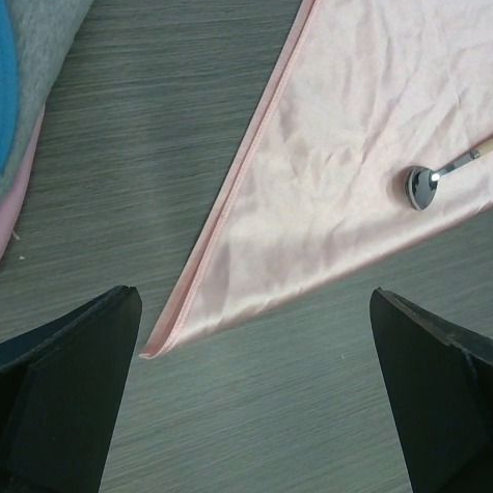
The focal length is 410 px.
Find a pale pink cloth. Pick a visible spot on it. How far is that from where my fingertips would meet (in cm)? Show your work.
Where the fingertips would meet: at (254, 296), depth ≈ 14.9 cm
Pale pink cloth: at (385, 85), depth ≈ 35.4 cm
Ahead = object depth − fingertip depth = 35.4 − 14.9 = 20.5 cm
Right of the fingertips ≈ 11.0 cm
Down from the fingertips ≈ -15.8 cm
Total distance = √(ahead² + right² + down²) = √(20.5² + 11.0² + (-15.8)²) = 28.1 cm
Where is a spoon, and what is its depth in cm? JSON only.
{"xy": [422, 179], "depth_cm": 36.7}
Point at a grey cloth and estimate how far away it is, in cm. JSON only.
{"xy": [47, 21], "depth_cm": 23.7}
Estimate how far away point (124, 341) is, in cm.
13.2
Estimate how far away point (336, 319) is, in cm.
35.4
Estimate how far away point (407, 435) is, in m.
0.11
